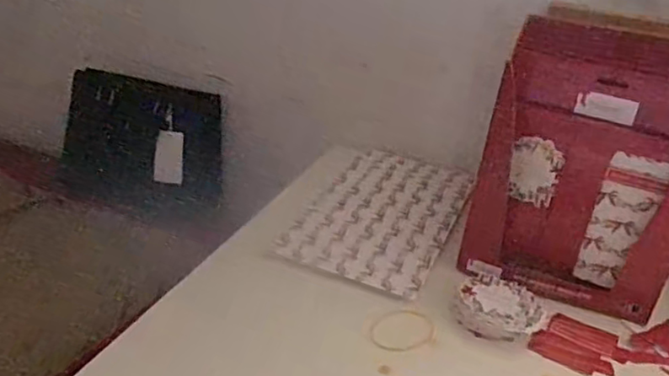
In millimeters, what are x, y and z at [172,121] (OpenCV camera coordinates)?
(-263, -107, 977)

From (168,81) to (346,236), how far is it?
430 millimetres

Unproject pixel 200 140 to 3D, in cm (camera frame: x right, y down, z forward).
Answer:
(-22.6, -8.0, 101.9)

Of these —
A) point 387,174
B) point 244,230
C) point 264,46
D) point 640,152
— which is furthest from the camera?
point 264,46

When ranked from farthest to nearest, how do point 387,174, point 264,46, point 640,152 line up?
point 264,46 → point 387,174 → point 640,152

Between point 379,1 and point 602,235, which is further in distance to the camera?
point 379,1

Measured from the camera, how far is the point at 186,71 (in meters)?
0.958

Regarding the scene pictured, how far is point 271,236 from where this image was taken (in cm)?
68.5

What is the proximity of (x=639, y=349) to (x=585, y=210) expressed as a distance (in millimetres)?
144

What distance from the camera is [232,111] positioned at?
102.2cm

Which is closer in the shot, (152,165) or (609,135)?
(609,135)

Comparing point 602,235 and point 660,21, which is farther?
point 660,21

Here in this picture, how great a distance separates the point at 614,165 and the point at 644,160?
26 millimetres

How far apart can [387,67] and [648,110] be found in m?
0.413

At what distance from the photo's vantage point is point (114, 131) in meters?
0.921

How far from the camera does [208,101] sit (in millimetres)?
1003

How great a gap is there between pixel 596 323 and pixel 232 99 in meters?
0.656

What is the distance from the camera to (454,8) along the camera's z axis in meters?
0.843

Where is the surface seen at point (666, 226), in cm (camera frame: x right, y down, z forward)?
(31.8, 3.7, 57.8)

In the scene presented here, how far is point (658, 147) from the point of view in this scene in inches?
22.48

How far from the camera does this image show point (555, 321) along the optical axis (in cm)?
60.4

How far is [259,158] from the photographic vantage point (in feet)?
3.412

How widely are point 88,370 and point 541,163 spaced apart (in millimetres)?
468
